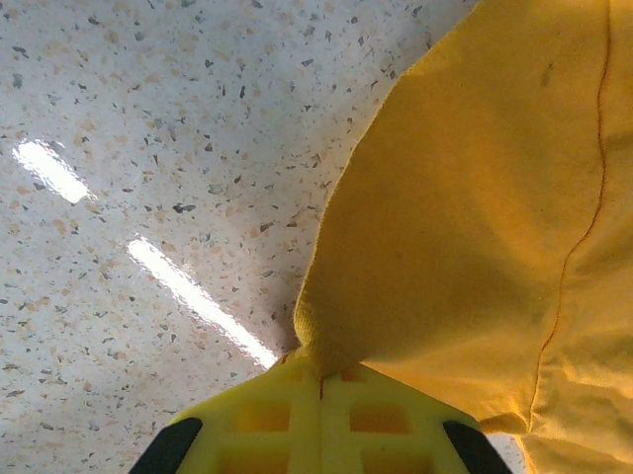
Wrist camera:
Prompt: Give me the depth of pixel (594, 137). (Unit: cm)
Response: 13.9

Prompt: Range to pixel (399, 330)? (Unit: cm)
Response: 13.6

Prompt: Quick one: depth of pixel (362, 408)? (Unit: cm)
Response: 7.1

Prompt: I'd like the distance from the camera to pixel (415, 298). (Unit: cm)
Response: 13.9

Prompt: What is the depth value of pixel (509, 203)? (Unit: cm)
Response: 14.2

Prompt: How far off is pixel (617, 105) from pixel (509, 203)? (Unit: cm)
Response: 4.9

